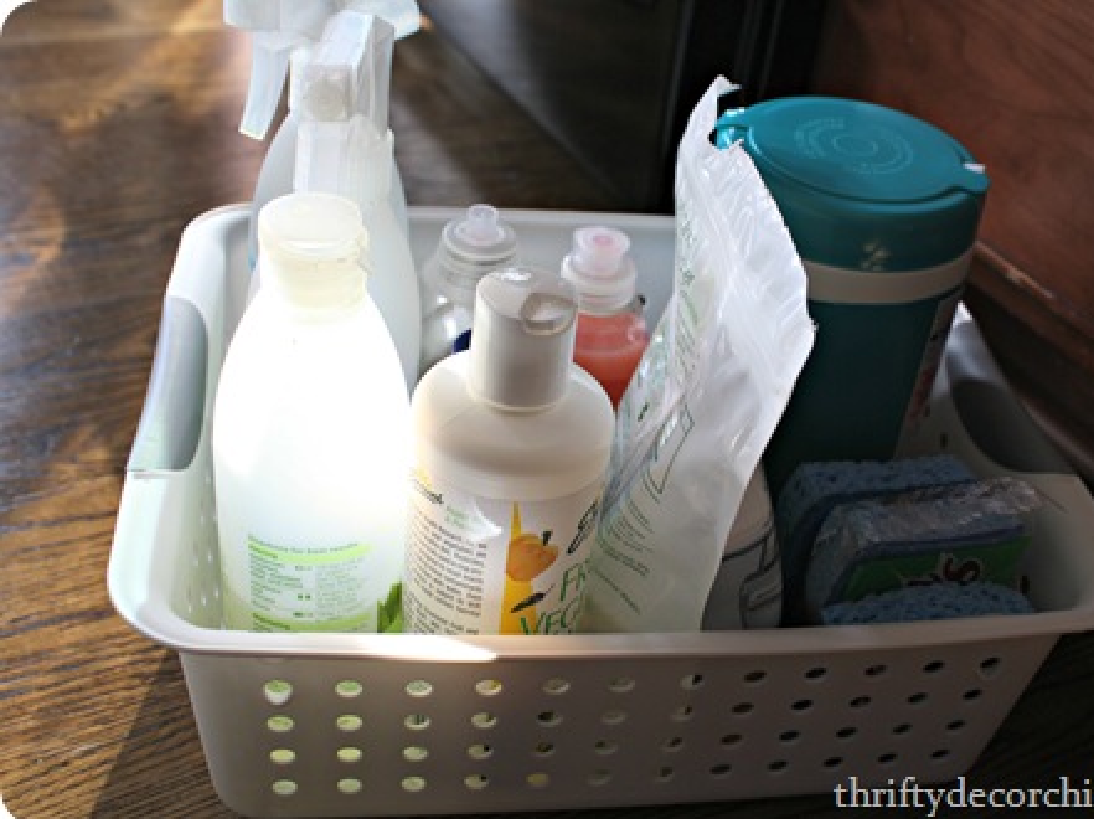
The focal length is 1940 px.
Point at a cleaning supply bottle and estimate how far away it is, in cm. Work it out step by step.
Pixel: (313, 433)
Edge pixels: (308, 626), (313, 194)
Size in pixels = √((313 − 308)² + (626 − 194)²) = 432 px
Physical size ≈ 16.2 cm
Distance = focal length × physical size / size in pixels = 1940 × 16.2 / 432 = 72.8 cm
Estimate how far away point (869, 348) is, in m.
0.82
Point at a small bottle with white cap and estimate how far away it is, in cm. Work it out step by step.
Pixel: (507, 470)
Edge pixels: (484, 631), (532, 271)
Size in pixels = √((532 − 484)² + (631 − 271)²) = 363 px
Physical size ≈ 13.3 cm
Distance = focal length × physical size / size in pixels = 1940 × 13.3 / 363 = 71.1 cm
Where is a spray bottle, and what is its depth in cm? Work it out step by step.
Pixel: (358, 160)
Edge pixels: (333, 16), (408, 383)
Size in pixels = √((408 − 333)² + (383 − 16)²) = 375 px
Physical size ≈ 14.7 cm
Distance = focal length × physical size / size in pixels = 1940 × 14.7 / 375 = 76.0 cm
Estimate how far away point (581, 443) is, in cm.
70.9
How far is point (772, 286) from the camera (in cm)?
69.4
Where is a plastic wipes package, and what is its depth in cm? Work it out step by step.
Pixel: (698, 390)
Edge pixels: (643, 629), (733, 88)
Size in pixels = √((733 − 643)² + (629 − 88)²) = 548 px
Physical size ≈ 21.1 cm
Distance = focal length × physical size / size in pixels = 1940 × 21.1 / 548 = 74.7 cm
